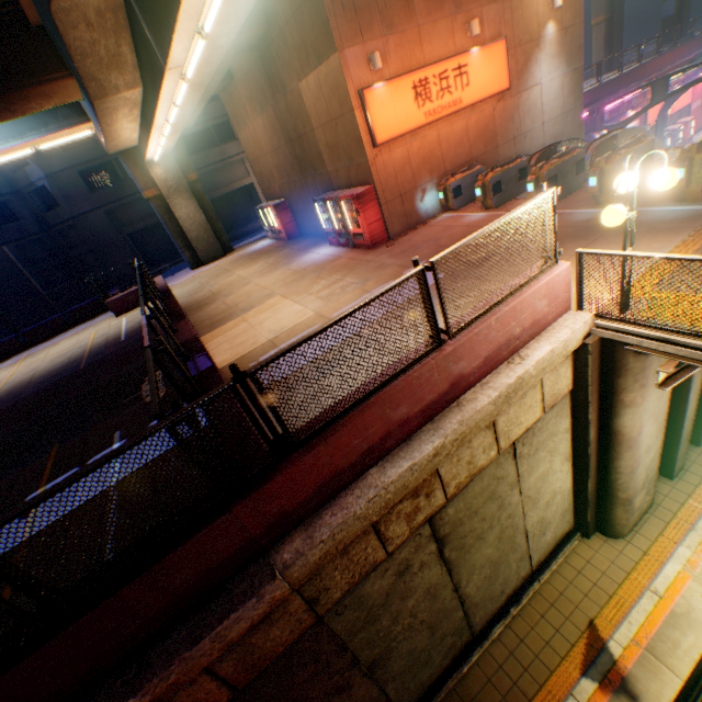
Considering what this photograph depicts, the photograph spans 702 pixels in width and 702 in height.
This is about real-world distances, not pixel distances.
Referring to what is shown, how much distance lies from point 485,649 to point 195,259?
23.1 metres

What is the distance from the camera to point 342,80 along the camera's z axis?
1080 cm

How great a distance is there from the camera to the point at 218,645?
3754mm

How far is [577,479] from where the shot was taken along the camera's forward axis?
25.6ft

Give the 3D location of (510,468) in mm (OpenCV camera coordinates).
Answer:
(2872, 2122, 6316)

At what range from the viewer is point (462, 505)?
579 cm

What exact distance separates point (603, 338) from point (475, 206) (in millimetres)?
9029

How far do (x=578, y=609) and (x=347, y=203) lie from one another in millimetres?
13368

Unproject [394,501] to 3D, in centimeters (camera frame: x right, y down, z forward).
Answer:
(56, 196, 455)

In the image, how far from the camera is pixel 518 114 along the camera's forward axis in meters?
14.6

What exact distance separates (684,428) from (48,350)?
24.9 metres

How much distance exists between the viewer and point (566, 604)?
7789 mm

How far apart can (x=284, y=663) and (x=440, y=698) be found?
4786mm

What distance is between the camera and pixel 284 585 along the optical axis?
13.1ft

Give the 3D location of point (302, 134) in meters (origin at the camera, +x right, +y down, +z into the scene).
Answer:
(-2.00, -8.86, 14.36)

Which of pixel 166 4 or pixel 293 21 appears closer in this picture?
pixel 166 4

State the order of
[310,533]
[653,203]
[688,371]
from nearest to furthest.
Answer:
[310,533]
[688,371]
[653,203]

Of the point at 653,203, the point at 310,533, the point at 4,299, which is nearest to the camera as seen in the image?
the point at 310,533

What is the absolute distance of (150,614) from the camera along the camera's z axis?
12.0ft

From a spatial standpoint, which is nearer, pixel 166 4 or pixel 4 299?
pixel 166 4

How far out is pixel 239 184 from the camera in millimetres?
32500

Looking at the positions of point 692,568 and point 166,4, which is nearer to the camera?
point 166,4

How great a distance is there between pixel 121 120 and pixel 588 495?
1820cm
